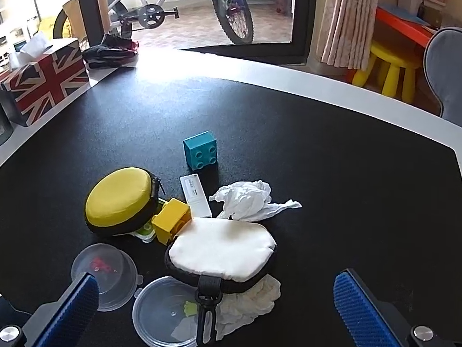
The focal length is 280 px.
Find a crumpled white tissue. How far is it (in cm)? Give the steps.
Location: (244, 198)
Edge pixels: (254, 181), (256, 222)
Size in pixels = sqrt((256 - 254)^2 + (222 - 181)^2) = 41 px
Actual size ≈ 3.8 cm
Distance = focal length * actual size / size in pixels = 280 * 3.8 / 41 = 26.0 cm
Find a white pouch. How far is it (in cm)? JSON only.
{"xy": [222, 248], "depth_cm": 21.6}
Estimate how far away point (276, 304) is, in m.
0.21
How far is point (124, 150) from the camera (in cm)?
34.4
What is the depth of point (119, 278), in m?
0.23
